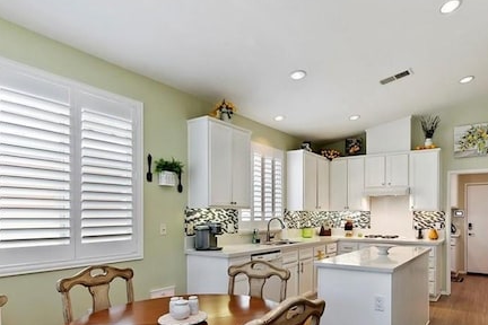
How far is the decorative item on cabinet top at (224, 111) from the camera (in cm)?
400.2
